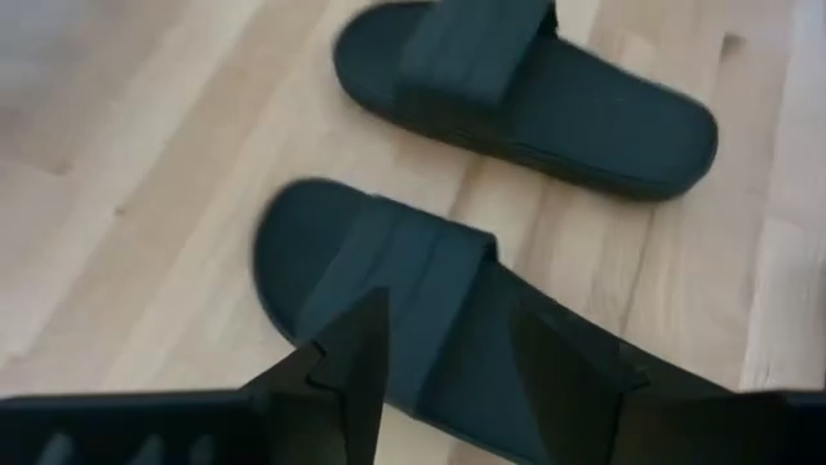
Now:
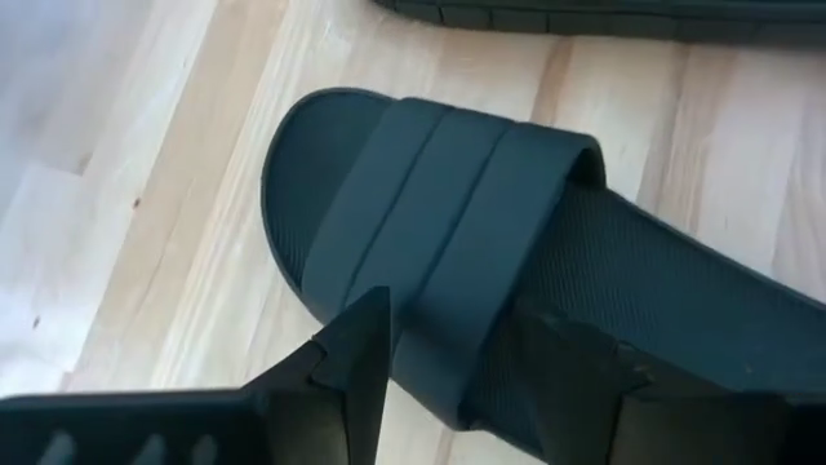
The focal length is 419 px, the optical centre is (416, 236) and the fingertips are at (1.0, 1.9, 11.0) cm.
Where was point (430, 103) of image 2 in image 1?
[394, 202]
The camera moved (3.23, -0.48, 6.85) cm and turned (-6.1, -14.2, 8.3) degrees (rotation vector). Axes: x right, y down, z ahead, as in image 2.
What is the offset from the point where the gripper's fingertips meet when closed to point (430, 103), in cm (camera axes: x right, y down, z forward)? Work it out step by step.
In image 1: (394, 202)
Lens distortion: small
Corrected for the turn = (394, 202) rotated by (6.1, 14.2, -8.3) degrees = (491, 151)
Parallax in x = 491 − 430 = 61 px
Pixels from centre = 491 − 416 = 75 px
Depth = (focal length × move right − pixels from centre × move ahead) ÷ parallax = (419 × 3.23 − 75 × 6.85) ÷ 61 = (1353.37 − 513.75) ÷ 61 = 839.62 ÷ 61 = 13.8 cm
Right of the camera = (x − centre x) × depth ÷ focal length = (430 − 416) × 13.8 ÷ 419 = 0.5 cm
Down from the camera = (y − centre y) × depth ÷ focal length = (103 − 236) × 13.8 ÷ 419 = -4.4 cm
Offset = (right, down, depth) − fingertips = (0.5, -4.4, 13.8) − (1.0, 1.9, 11.0) = (-0.5, -6.3, 2.8) cm
Would the fingertips close on that exact spot? no
